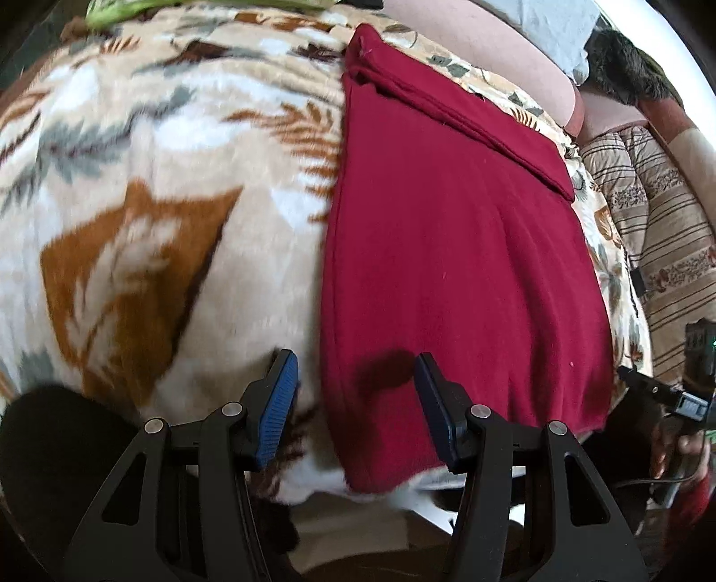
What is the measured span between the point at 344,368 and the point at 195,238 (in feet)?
0.32

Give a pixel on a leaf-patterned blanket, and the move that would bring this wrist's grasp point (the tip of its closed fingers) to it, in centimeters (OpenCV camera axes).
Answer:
[148,215], offset (-10.3, -7.4, -2.4)

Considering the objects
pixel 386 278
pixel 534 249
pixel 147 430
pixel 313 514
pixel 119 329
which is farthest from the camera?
pixel 313 514

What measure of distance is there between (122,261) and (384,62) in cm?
29.5

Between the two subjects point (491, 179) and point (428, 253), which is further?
point (491, 179)

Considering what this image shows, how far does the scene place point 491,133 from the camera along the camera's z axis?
0.26 m

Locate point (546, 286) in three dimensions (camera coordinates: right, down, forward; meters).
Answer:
(0.158, -0.007, 0.189)

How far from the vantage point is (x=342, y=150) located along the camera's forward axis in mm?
181

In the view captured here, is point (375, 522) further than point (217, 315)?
Yes

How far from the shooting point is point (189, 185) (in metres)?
0.13

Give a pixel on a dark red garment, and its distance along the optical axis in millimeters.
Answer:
(457, 251), 172 millimeters

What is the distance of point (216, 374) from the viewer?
0.11 m

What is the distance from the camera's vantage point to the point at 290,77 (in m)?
0.19

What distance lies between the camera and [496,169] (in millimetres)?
245

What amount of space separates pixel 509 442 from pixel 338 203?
141 millimetres

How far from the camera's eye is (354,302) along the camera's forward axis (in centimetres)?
13.5

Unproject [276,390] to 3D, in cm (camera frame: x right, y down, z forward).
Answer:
(-2.7, 3.3, 8.9)

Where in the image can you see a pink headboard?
(492, 45)

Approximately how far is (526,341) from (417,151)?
17.0 cm

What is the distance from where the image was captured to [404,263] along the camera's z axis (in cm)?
15.3
